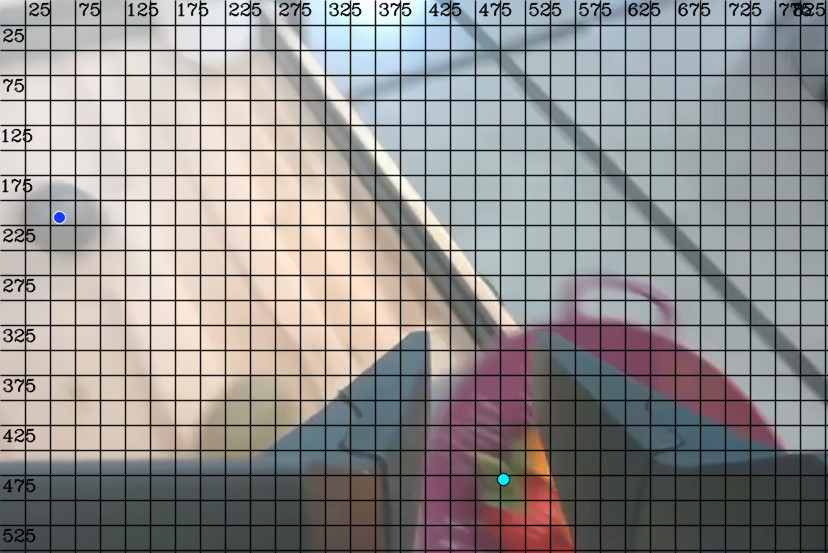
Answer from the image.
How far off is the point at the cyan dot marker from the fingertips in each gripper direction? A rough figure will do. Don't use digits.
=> right one inch, down four inches and forward three inches
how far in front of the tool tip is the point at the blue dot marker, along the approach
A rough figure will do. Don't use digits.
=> eleven inches
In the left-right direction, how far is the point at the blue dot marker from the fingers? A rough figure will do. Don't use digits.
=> left twelve inches
